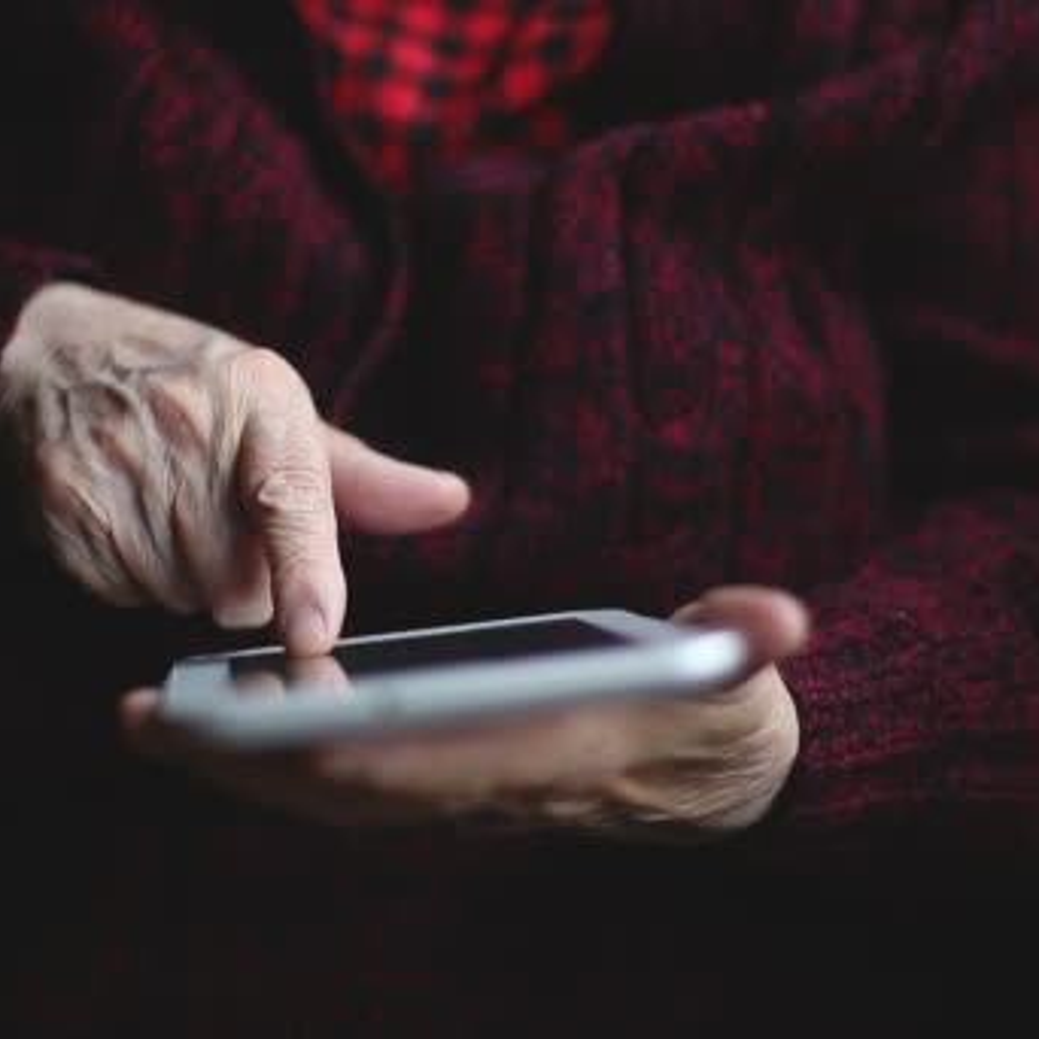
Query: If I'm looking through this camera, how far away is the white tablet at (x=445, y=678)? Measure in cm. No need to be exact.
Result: 49 centimetres
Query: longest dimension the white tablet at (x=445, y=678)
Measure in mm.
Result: 185 millimetres
